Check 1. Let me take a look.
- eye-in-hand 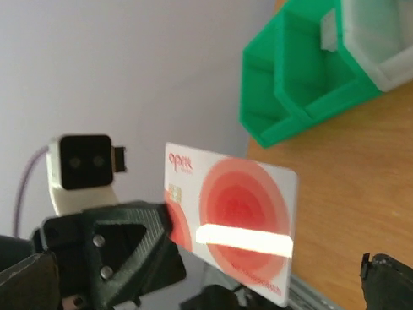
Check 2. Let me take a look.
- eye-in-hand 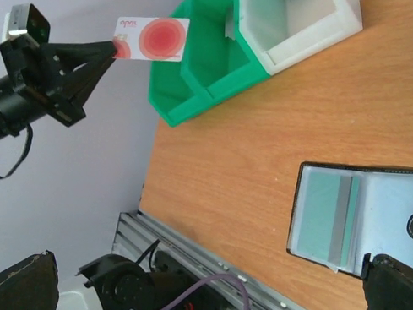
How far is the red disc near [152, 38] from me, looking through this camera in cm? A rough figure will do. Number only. 37
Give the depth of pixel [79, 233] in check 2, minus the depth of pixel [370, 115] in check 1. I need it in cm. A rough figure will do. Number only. 33
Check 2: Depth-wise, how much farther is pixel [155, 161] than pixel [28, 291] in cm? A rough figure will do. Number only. 61
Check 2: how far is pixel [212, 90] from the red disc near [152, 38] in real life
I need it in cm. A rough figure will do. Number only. 14
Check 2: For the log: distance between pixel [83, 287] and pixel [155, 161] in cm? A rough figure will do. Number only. 33
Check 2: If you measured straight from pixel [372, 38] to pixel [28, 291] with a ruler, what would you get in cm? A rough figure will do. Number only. 37
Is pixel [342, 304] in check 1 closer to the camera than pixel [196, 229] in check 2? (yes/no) Yes.
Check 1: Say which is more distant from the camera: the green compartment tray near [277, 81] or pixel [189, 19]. pixel [189, 19]
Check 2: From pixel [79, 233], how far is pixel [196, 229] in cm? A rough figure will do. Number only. 34
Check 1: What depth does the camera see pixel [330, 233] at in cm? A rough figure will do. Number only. 43
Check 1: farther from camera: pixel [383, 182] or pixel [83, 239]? pixel [383, 182]
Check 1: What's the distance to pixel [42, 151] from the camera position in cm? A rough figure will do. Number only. 60
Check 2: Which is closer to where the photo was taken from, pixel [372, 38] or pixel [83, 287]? pixel [372, 38]
